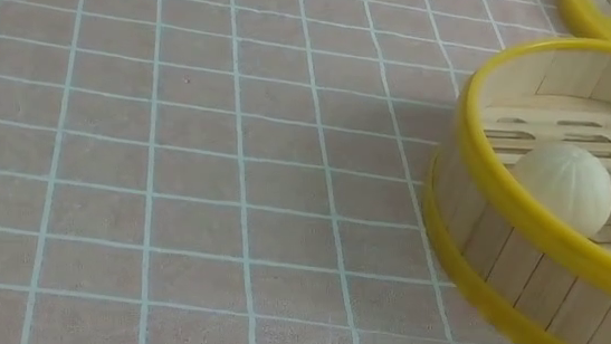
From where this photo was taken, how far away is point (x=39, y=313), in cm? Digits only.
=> 41.4
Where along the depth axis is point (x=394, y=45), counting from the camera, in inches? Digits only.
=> 26.2
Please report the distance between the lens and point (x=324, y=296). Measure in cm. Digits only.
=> 46.7
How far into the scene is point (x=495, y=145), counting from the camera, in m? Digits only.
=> 0.559
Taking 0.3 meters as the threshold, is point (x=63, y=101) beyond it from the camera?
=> yes
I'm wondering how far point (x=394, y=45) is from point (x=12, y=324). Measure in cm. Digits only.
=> 34.6
